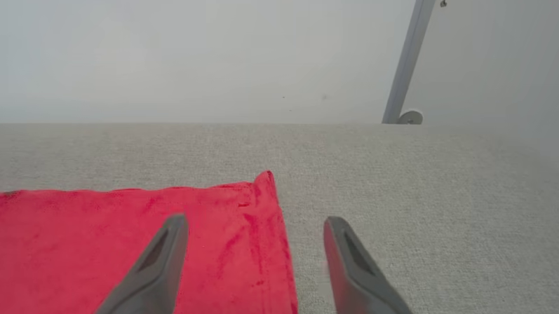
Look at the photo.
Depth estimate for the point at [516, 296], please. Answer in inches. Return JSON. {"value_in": 8.9}
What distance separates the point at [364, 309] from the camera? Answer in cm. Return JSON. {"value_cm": 8.1}
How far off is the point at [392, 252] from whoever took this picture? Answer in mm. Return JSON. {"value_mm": 246}
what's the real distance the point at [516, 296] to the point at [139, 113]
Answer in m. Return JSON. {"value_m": 0.501}
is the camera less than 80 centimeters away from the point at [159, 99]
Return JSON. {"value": true}
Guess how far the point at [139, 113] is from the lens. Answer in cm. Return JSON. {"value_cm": 52.4}
